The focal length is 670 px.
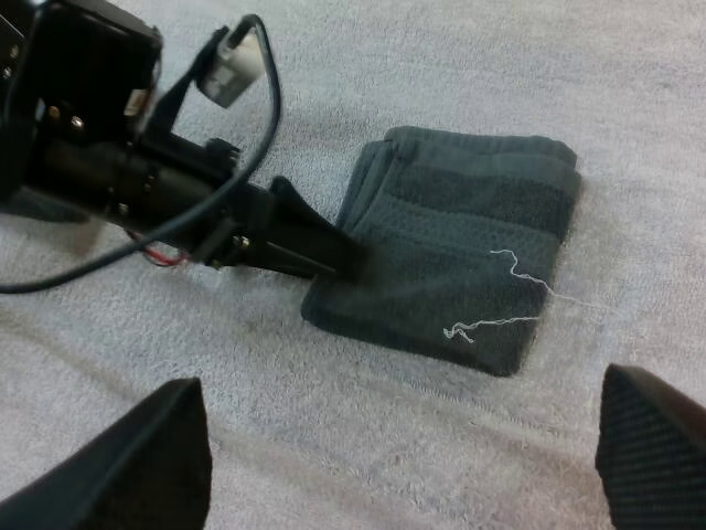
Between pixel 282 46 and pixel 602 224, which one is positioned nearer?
pixel 602 224

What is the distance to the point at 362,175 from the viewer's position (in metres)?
0.49

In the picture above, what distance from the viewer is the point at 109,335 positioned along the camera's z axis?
19.67 inches

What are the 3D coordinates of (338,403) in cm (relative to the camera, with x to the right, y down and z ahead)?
(-1.4, 8.0, 42.2)

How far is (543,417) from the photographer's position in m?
0.38

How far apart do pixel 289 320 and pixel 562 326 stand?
178 mm

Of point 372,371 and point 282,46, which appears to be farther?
point 282,46

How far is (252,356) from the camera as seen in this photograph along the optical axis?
0.46 m

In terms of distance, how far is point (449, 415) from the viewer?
15.69 inches

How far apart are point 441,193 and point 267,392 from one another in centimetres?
17.9

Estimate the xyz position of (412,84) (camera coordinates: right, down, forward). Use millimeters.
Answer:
(39, -146, 516)

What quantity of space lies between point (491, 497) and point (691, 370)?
0.428 feet

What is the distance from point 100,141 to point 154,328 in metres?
0.18

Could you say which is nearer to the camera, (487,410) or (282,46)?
(487,410)

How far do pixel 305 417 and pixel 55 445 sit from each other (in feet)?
0.61

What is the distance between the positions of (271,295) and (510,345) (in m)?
0.17

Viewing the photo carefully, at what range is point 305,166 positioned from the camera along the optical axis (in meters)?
0.51

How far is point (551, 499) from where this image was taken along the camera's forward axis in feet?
1.18

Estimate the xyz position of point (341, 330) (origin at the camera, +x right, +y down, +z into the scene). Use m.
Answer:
(-0.013, 0.036, 0.440)

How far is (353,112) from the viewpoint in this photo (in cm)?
52.1

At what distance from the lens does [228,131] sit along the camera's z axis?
551mm
